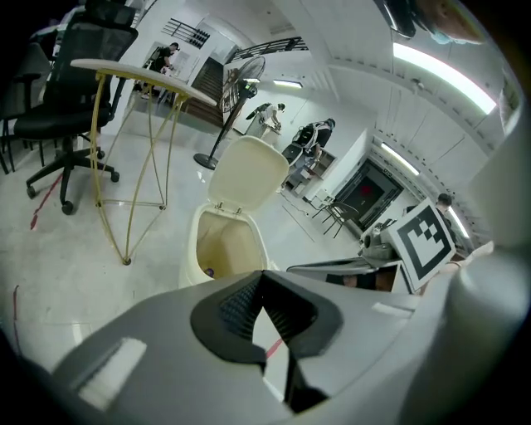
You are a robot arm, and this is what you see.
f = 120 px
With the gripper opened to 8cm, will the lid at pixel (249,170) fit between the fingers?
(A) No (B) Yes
A
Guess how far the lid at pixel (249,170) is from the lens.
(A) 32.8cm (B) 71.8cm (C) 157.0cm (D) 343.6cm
A
